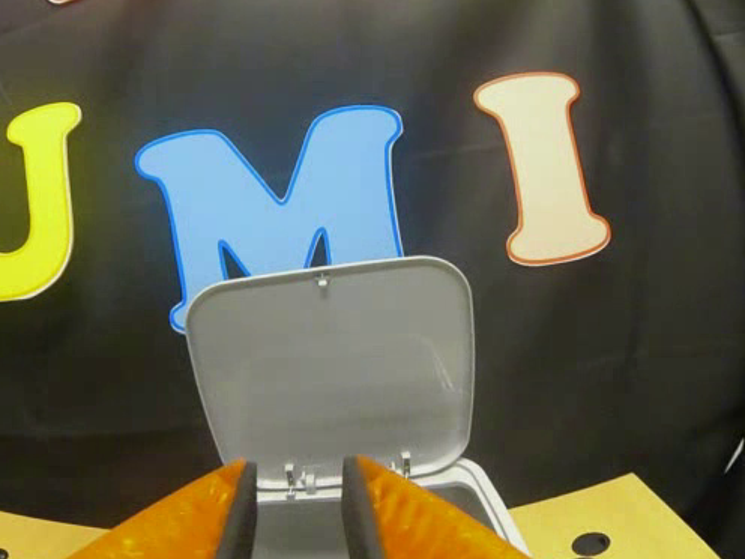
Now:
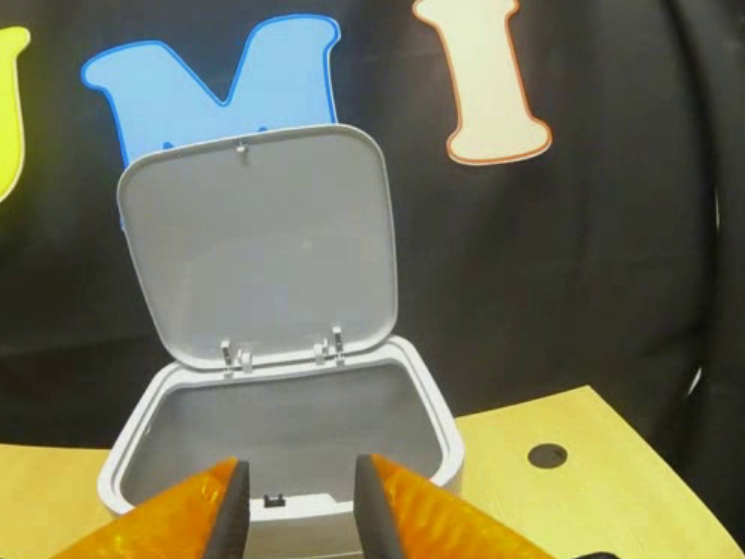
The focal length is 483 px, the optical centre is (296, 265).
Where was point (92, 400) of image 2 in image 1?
[131, 484]
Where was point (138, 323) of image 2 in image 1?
[187, 421]
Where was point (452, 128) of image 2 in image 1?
[513, 227]
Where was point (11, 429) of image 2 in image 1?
[44, 503]
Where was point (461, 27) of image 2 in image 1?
[523, 118]
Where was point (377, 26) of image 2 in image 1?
[439, 117]
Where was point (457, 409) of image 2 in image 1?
[510, 504]
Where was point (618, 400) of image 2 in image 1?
[659, 484]
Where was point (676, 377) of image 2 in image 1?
[716, 458]
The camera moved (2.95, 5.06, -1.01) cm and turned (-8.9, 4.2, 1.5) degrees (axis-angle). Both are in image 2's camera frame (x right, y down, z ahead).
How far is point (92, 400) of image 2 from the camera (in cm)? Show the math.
Same point in image 1: (131, 484)
Lens distortion: too large to triangulate
Estimated depth ≈ 69.0 cm
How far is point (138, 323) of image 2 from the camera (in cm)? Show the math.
Same point in image 1: (187, 421)
Lens distortion: too large to triangulate
Estimated depth ≈ 66.0 cm
